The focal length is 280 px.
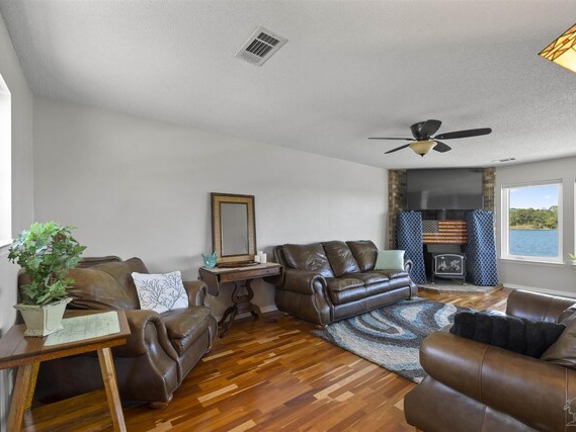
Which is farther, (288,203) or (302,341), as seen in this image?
(288,203)

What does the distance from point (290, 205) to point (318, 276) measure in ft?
4.43

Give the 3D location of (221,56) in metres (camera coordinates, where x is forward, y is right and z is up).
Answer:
(1.92, -0.45, 1.09)

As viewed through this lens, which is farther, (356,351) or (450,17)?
(356,351)

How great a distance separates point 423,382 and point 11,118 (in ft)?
9.60

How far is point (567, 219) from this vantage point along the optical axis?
464 centimetres

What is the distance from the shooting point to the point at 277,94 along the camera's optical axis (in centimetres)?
248

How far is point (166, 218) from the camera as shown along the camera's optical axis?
3.26 metres

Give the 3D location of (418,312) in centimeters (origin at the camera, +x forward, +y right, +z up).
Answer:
(381, 182, -133)

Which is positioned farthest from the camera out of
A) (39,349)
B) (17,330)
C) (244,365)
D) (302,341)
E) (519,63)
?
(302,341)

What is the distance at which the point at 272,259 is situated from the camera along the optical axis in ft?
13.3

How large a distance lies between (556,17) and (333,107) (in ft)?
5.32

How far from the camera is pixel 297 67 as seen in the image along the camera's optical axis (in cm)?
203

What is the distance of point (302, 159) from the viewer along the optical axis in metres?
4.49

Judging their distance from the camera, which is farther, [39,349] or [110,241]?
[110,241]

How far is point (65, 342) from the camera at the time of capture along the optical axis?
4.47 ft

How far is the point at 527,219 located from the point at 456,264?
157 cm

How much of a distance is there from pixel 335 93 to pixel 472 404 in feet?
7.62

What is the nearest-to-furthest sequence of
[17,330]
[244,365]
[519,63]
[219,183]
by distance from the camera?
[17,330] → [519,63] → [244,365] → [219,183]

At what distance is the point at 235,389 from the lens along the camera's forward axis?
2.14 meters

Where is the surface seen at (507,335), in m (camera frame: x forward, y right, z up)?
(1.30, 1.05, -0.57)

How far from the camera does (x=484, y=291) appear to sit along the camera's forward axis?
4.87 m

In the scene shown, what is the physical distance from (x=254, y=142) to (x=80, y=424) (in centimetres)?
332
